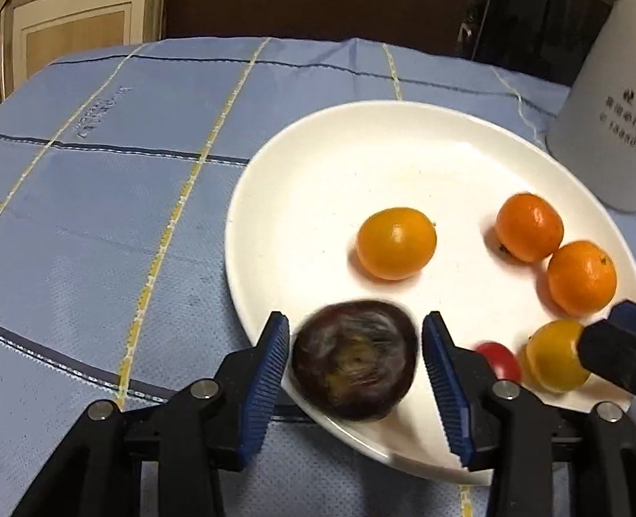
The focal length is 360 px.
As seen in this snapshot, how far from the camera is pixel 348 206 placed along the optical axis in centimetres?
21.5

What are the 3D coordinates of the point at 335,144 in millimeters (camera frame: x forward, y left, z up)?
(228, -11, 74)

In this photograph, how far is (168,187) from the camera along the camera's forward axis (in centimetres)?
22.2

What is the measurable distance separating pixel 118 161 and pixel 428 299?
0.772 ft

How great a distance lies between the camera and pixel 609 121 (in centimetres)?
22.4

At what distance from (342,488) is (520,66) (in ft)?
3.691

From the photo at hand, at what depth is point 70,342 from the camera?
0.500ft

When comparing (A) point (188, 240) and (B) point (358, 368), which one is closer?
(B) point (358, 368)

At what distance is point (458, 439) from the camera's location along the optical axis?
70 millimetres

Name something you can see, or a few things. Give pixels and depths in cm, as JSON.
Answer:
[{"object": "white plate", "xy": [359, 170], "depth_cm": 23.1}]

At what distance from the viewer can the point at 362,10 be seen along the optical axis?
30.74 inches

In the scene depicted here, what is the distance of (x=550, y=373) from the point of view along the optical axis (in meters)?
0.134

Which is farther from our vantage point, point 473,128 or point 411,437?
point 473,128

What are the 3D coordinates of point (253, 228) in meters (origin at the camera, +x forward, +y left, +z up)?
(0.172, 0.031, 0.014)

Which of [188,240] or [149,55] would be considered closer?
[188,240]

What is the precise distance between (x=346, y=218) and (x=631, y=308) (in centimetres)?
16.0

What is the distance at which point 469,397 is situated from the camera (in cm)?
7.6

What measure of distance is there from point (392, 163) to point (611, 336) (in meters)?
0.186
